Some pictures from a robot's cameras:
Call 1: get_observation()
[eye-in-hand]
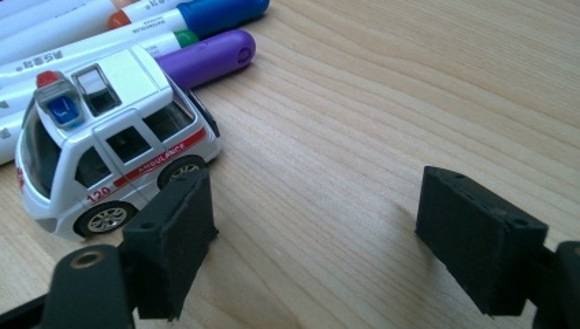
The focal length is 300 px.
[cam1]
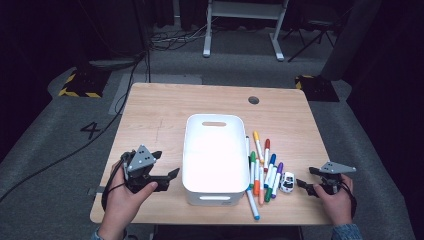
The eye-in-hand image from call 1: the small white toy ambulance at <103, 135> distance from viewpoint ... 8.4 centimeters
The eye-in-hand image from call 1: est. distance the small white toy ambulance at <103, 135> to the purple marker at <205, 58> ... 6.1 centimeters
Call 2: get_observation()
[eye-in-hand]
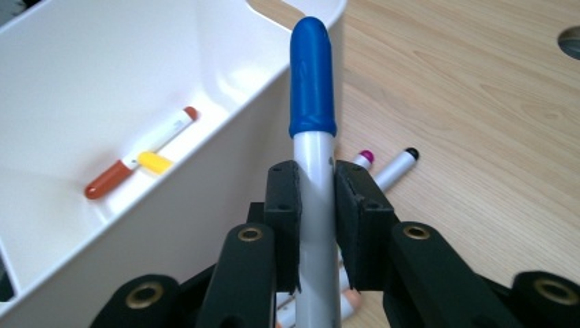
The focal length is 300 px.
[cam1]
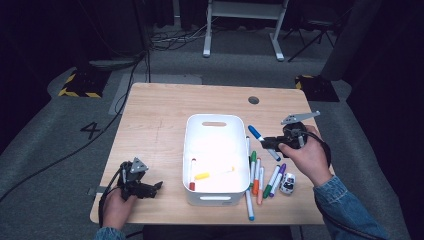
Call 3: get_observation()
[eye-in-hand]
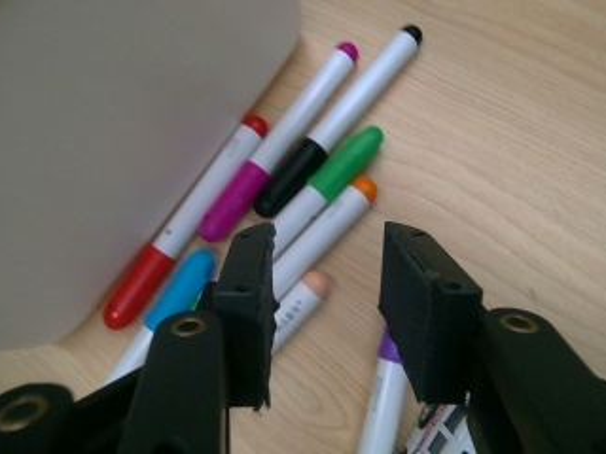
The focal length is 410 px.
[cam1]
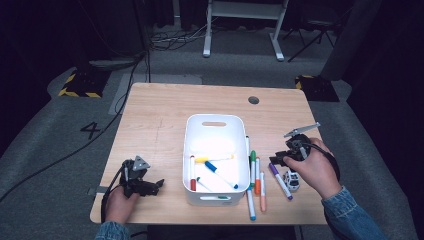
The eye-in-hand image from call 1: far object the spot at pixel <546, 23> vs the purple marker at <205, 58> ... the spot at pixel <546, 23>
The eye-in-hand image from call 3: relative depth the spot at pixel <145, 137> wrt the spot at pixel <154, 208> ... -3.5 centimeters
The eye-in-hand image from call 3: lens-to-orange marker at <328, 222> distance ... 20.3 centimeters
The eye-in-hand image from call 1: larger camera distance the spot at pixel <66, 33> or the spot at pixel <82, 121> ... the spot at pixel <66, 33>
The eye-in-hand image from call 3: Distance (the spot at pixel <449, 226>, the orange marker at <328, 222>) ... 6.2 centimeters
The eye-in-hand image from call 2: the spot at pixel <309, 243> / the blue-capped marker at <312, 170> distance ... 2.3 centimeters
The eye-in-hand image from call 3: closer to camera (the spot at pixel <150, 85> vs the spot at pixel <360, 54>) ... the spot at pixel <150, 85>
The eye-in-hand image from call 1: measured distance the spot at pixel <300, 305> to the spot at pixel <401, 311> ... 3.2 centimeters
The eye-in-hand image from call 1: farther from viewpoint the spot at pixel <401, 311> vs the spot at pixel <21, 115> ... the spot at pixel <21, 115>
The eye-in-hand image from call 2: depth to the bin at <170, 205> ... 13.8 centimeters
